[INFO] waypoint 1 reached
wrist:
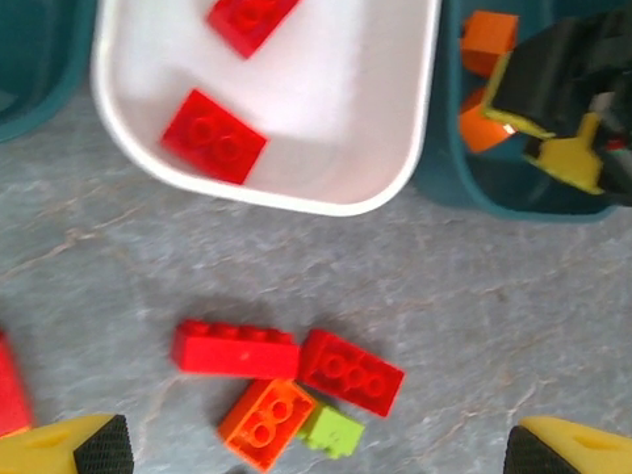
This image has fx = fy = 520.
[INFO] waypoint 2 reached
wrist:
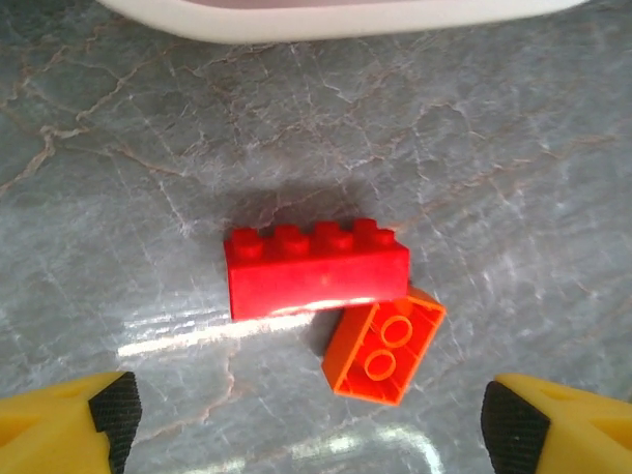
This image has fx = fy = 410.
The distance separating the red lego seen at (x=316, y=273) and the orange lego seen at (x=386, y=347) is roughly 5.4cm.
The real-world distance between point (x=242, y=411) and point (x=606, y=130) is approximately 21.0cm.
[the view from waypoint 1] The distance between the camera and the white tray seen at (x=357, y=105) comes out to 32.8cm.
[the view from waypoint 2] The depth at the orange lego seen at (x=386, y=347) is 16.8cm.
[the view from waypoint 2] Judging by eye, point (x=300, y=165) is 15.6cm from the camera.
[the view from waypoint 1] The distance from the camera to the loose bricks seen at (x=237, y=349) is 26.6cm.
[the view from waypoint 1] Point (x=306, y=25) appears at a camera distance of 31.7cm.
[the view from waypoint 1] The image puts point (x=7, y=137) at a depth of 19.0cm.
